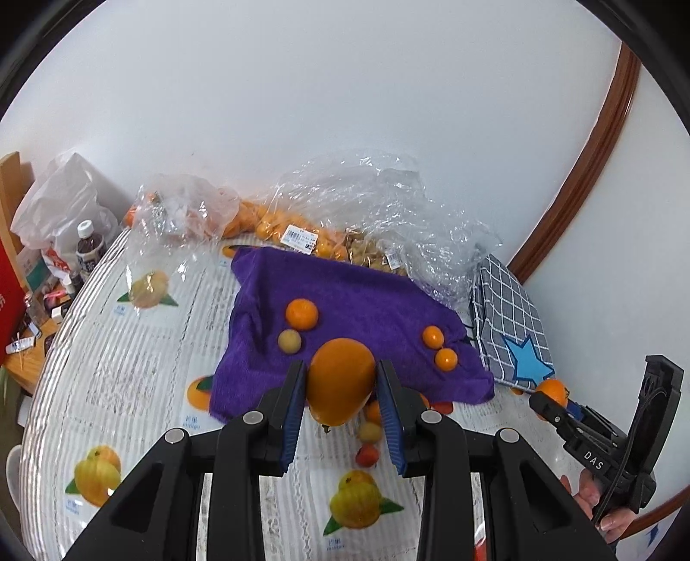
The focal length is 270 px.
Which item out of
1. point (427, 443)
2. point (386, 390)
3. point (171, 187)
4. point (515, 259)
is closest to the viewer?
point (427, 443)

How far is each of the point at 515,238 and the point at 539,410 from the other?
62.2cm

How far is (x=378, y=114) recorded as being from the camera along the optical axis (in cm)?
39.0

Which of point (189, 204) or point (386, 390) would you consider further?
point (189, 204)

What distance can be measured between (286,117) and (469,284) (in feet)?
1.486

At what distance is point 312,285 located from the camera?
1.307 feet

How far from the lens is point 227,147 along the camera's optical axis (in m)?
0.395

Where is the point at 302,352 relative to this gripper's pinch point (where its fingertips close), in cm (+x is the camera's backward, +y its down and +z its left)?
(-17.4, 2.7, 4.4)

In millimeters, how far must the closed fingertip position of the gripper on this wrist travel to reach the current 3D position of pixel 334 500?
164

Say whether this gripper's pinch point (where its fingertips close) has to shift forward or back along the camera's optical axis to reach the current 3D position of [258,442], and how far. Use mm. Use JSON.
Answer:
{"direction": "back", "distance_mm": 60}

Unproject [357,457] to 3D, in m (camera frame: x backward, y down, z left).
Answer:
(-0.228, 0.155, -0.016)

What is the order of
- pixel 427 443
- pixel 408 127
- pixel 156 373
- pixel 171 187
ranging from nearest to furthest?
pixel 427 443
pixel 156 373
pixel 171 187
pixel 408 127

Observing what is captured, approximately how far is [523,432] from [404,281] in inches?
13.36

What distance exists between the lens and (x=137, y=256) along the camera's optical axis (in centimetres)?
26.6

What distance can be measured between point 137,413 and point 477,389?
16.24 inches

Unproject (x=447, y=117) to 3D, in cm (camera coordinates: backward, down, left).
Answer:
(-39.4, -35.3, -20.7)

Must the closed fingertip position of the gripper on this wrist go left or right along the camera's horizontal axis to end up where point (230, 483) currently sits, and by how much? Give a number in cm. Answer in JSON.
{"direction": "left", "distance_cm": 2.7}

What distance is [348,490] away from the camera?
0.673ft

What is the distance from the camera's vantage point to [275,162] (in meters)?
0.434

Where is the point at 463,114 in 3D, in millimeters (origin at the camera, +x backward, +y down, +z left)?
(-388, -365, -242)

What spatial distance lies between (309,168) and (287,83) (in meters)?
0.169

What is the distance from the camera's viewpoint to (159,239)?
0.296m

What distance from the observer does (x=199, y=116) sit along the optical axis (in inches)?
13.38

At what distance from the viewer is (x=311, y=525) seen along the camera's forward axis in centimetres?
16.9

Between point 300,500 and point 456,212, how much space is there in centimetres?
44.3

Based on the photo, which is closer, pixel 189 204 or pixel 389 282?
pixel 189 204

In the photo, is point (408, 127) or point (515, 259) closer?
point (408, 127)
